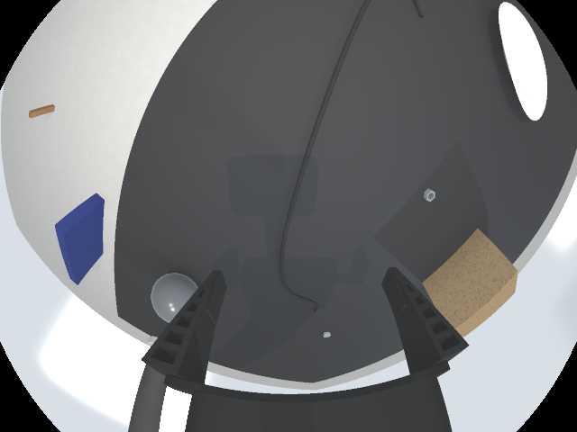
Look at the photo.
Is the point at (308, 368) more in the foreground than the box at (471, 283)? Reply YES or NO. NO
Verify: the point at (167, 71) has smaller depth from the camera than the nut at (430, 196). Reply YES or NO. YES
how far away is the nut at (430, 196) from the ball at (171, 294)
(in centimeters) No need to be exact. 25cm
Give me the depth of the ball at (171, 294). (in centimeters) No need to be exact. 15cm
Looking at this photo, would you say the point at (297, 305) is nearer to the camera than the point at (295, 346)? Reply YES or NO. YES
